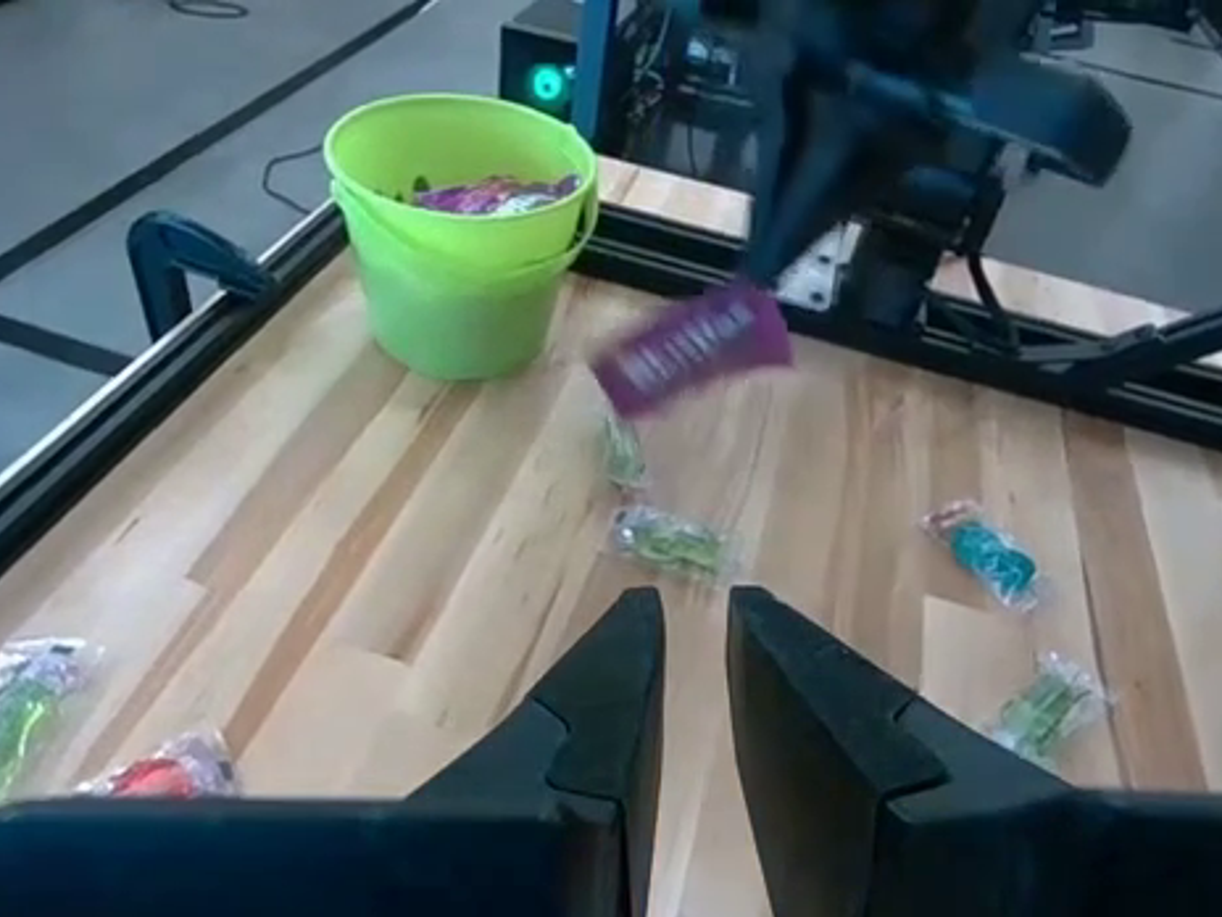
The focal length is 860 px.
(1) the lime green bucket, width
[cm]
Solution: roughly 12.3 cm
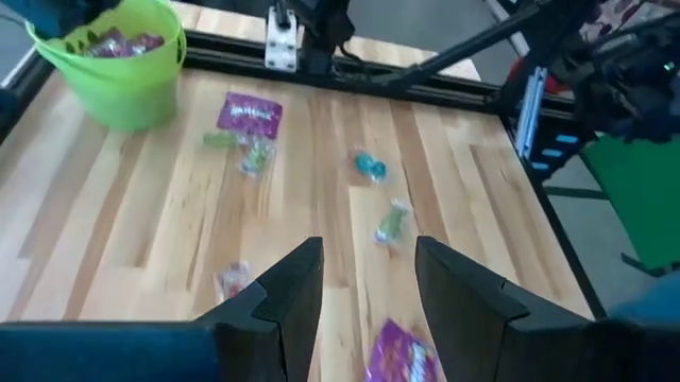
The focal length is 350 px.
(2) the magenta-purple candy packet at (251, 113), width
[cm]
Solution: roughly 8.2 cm
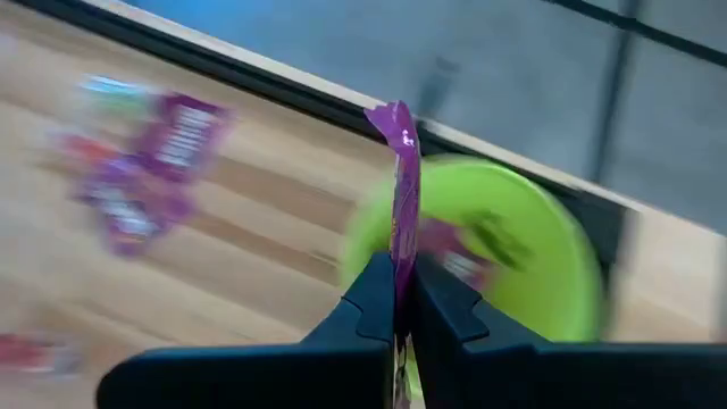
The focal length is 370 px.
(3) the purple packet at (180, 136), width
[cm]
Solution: roughly 6.3 cm
